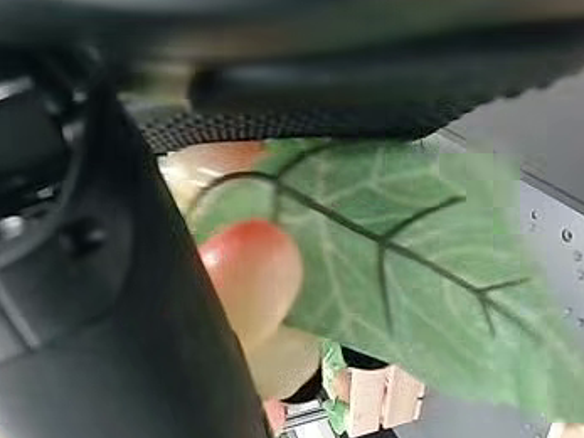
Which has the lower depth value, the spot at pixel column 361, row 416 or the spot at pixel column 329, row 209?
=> It looks like the spot at pixel column 329, row 209 is nearer.
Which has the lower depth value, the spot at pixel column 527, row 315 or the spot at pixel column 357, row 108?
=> It looks like the spot at pixel column 357, row 108 is nearer.
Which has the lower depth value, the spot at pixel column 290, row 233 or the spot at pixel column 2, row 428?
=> It looks like the spot at pixel column 2, row 428 is nearer.
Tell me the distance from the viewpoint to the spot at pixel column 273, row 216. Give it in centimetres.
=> Depth: 9.2 cm.
